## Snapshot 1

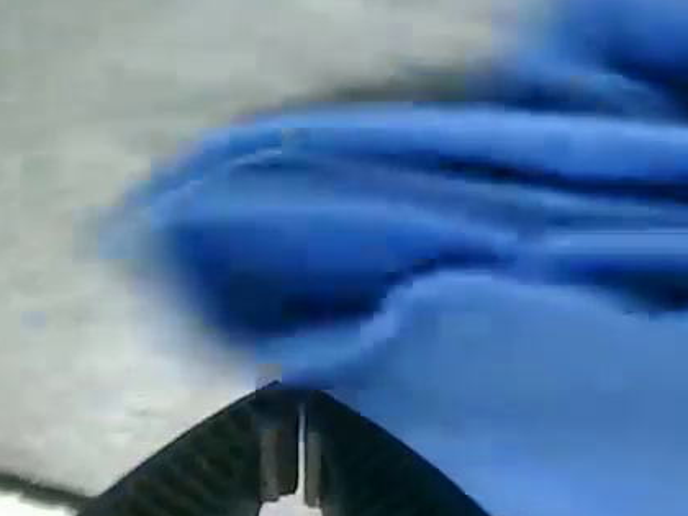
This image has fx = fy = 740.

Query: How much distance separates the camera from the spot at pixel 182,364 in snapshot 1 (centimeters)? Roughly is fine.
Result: 16 centimeters
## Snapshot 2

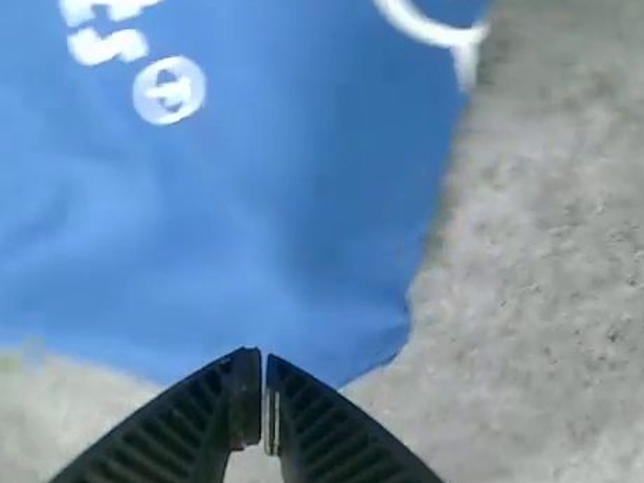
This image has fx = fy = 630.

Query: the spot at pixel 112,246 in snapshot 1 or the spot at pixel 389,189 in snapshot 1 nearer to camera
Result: The spot at pixel 389,189 in snapshot 1
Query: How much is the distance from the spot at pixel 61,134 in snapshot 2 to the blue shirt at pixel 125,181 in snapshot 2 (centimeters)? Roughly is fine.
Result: 2 centimeters
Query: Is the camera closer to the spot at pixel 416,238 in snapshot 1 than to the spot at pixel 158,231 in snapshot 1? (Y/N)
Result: Y
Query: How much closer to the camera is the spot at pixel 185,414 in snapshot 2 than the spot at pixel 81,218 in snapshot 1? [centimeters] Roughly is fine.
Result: 3 centimeters
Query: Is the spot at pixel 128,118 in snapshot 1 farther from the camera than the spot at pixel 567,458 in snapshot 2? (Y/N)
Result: N
